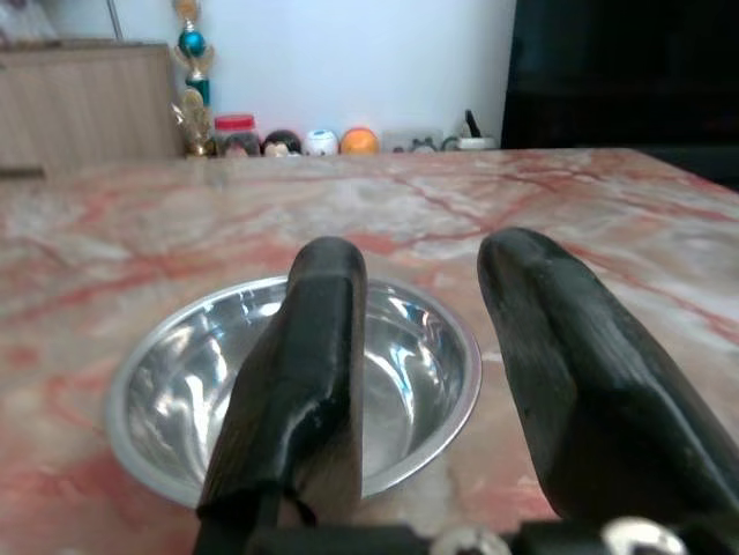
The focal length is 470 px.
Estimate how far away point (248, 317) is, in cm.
24.4
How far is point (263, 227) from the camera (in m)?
0.471
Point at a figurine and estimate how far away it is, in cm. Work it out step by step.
Location: (321, 143)
Edge pixels: (304, 142), (337, 142)
Apparent span = 337 - 304 = 33 px
True span ≈ 9.0 cm
Depth = focal length × true span / apparent span = 470 × 9.0 / 33 = 128.2 cm
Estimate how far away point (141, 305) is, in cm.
33.9
